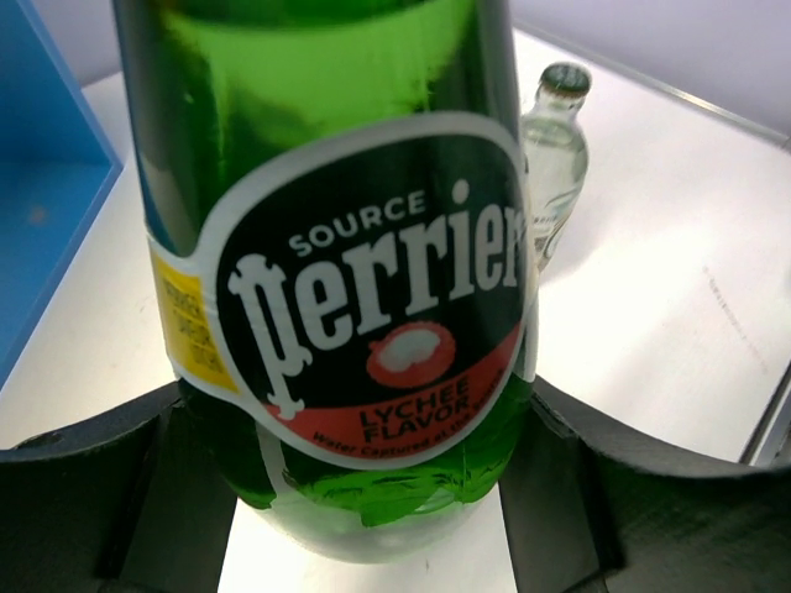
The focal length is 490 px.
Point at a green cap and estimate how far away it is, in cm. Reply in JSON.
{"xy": [566, 79], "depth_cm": 26.5}
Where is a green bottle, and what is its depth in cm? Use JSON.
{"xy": [330, 161], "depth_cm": 5.8}
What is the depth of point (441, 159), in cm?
6.1
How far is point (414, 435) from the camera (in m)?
0.076
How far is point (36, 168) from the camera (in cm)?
44.4
